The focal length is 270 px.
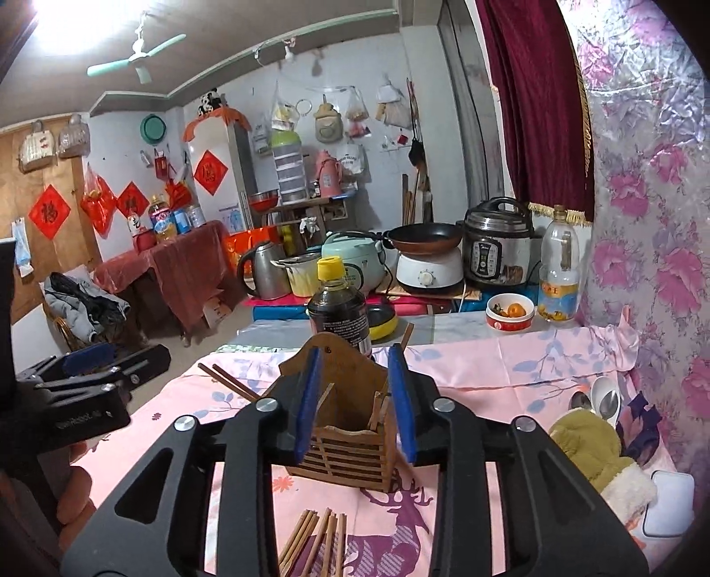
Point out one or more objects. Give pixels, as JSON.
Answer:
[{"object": "foil-covered wall", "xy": [656, 221]}, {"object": "holder", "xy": [350, 426]}, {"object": "yellow-green mitt", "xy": [595, 448]}, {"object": "loose chopsticks", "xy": [317, 539]}]

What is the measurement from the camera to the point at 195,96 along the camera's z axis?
208.4 cm

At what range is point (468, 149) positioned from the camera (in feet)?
6.038

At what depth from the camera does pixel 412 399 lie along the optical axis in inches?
3.07

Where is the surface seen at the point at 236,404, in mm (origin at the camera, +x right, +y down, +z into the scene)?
(-229, 234, 459)

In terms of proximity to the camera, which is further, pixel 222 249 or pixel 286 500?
pixel 222 249

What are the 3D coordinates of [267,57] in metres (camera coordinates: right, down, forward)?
(-0.789, -2.035, 1.739)

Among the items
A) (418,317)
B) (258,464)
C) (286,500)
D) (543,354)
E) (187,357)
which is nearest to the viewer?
(258,464)

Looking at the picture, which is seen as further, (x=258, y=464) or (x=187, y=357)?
(x=187, y=357)

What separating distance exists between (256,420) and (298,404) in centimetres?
1.5

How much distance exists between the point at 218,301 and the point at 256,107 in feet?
6.134

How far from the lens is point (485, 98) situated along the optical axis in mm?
1642

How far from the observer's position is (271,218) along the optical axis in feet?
7.463

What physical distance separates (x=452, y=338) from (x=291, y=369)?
396mm

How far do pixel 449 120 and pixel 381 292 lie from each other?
1.685m

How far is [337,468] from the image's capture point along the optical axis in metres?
0.274

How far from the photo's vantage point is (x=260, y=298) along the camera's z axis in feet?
3.543

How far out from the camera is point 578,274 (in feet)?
1.627
